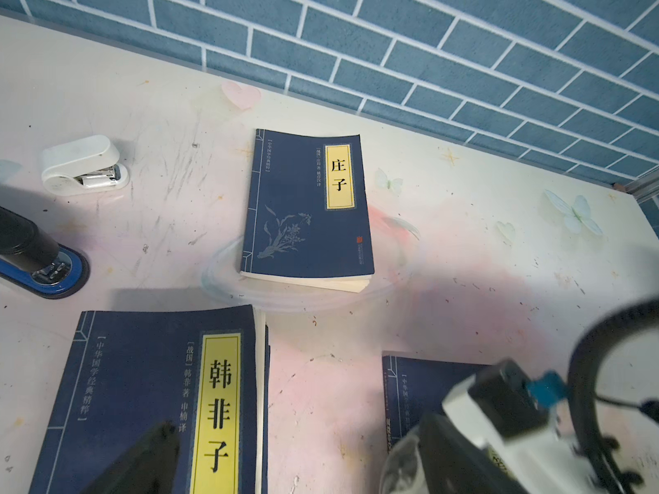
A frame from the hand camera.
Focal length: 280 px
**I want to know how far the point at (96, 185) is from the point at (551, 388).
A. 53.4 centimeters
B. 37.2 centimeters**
B

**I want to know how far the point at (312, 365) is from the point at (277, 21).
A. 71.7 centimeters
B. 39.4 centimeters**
B

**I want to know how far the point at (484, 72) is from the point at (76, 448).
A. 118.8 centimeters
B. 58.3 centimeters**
B

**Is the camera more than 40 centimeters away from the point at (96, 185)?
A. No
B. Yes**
A

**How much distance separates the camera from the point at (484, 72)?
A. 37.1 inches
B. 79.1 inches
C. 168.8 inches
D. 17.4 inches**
D

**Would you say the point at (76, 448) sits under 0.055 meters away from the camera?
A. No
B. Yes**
A

